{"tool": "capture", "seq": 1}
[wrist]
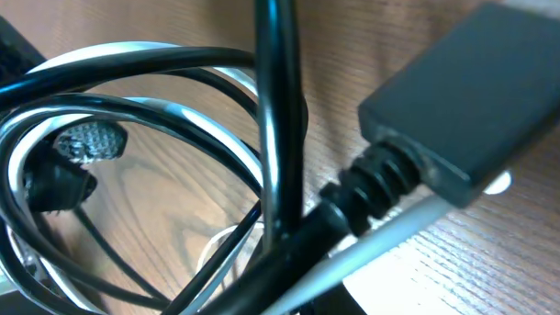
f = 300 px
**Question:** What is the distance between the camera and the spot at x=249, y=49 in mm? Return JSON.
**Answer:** {"estimate_mm": 207}

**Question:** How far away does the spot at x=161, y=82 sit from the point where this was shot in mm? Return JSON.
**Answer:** {"estimate_mm": 269}

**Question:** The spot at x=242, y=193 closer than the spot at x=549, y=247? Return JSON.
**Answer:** {"estimate": false}

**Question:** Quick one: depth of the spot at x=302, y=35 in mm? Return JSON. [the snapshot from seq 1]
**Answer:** {"estimate_mm": 183}

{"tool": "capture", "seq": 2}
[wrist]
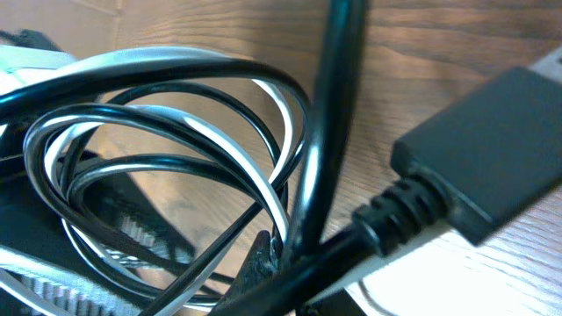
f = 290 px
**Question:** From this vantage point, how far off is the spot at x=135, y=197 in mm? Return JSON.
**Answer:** {"estimate_mm": 172}

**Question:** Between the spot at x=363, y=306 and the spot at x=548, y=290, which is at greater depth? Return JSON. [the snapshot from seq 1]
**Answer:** {"estimate": "spot at x=363, y=306"}

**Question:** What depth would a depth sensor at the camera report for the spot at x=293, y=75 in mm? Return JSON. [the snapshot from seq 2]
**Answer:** {"estimate_mm": 255}

